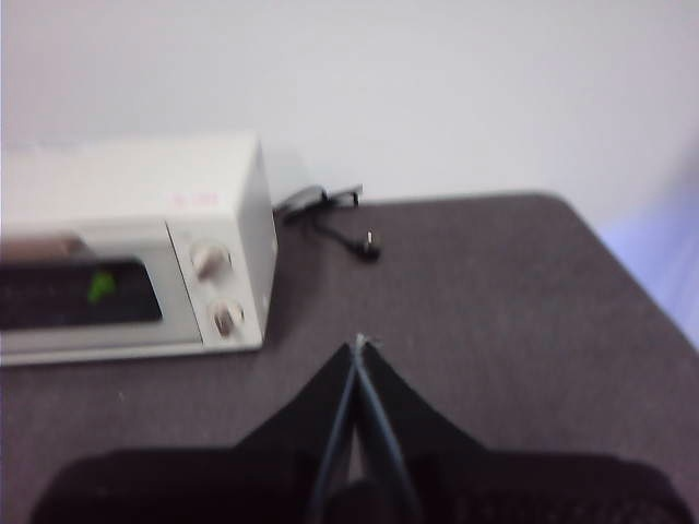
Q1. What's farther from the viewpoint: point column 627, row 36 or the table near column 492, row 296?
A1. Point column 627, row 36.

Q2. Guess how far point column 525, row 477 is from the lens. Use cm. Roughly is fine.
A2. 6 cm.

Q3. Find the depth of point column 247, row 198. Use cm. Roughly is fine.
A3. 50 cm.

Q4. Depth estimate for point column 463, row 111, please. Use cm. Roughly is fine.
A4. 81 cm.

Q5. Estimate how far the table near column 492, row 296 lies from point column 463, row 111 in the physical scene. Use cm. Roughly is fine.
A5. 33 cm.

